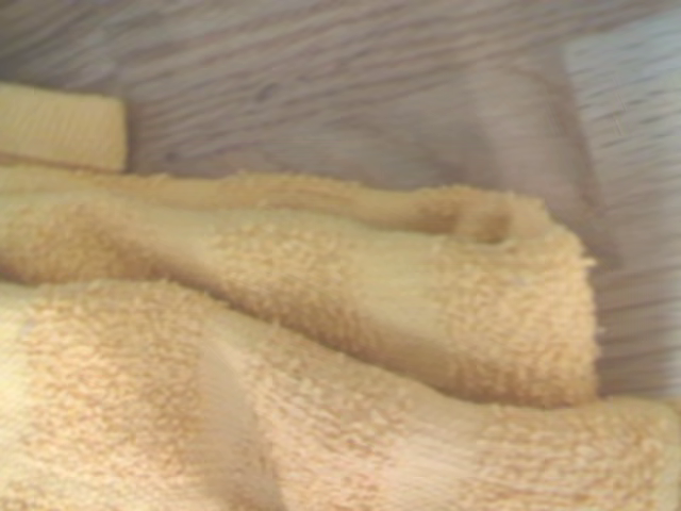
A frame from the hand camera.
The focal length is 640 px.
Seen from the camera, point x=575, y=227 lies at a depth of 140 millimeters.
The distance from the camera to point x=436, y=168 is 143 millimeters.
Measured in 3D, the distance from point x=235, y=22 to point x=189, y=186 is 39 millimeters.
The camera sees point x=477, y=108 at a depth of 139 millimeters.
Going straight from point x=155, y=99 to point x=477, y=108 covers 74 millimeters.
